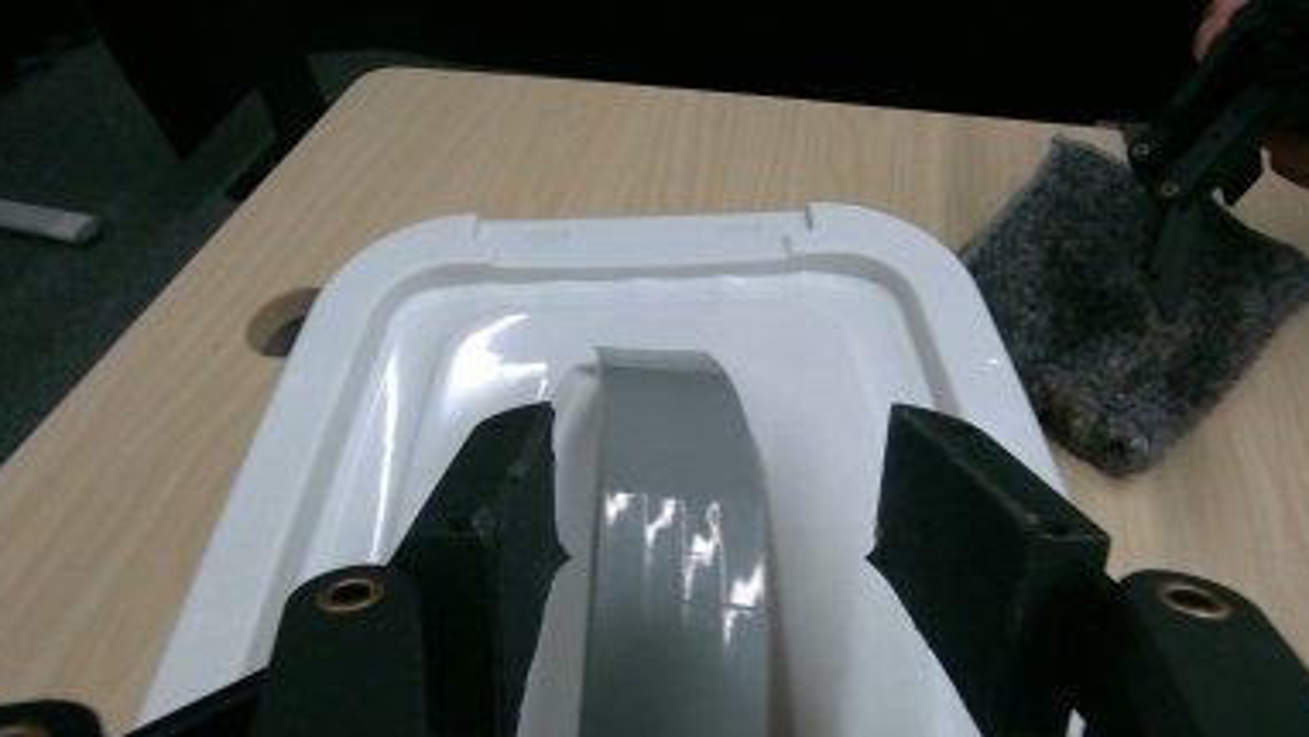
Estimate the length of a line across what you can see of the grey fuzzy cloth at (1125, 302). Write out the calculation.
Actual size: about 13.0 cm
Edge pixels: (1007, 202), (1230, 390)
Size in pixels = sqrt((1230 - 1007)^2 + (390 - 202)^2) = 292 px
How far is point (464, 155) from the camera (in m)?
0.460
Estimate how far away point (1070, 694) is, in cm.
7.2
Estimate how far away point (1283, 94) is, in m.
0.267
